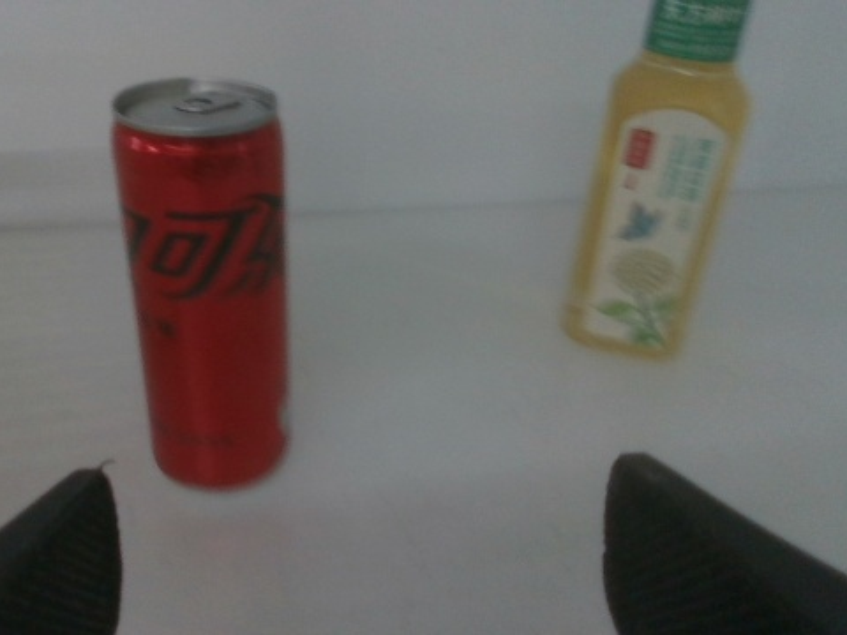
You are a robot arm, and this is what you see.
If I wanted my jaws lined up with the can, how far would I slide sideways?
1) right: 4.5 cm
2) left: 4.5 cm
2) left: 4.5 cm
Where is the tea bottle left-right relative to the gripper fingers, and how far?
1) left: 14.7 cm
2) right: 14.7 cm
2) right: 14.7 cm
Is the can still farther away than 8.7 cm along the line the tool tip is pointing?
1) No
2) Yes
2) Yes
What is the depth gap between the gripper fingertips and the tea bottle, along the approach direction only?
1) 121.4 cm
2) 56.5 cm
3) 26.3 cm
3) 26.3 cm
